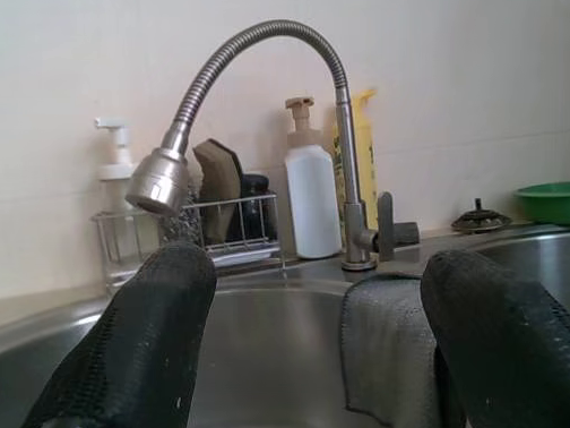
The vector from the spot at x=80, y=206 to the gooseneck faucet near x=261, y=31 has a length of 28.2 centimetres.
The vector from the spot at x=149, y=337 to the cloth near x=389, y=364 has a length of 33.9 centimetres.
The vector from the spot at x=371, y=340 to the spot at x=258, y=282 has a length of 13.0 centimetres.
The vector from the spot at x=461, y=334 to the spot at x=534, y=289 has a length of 1.7 centimetres.
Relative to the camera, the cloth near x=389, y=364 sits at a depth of 37.0 centimetres.
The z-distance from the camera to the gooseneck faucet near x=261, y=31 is 42.2 centimetres.
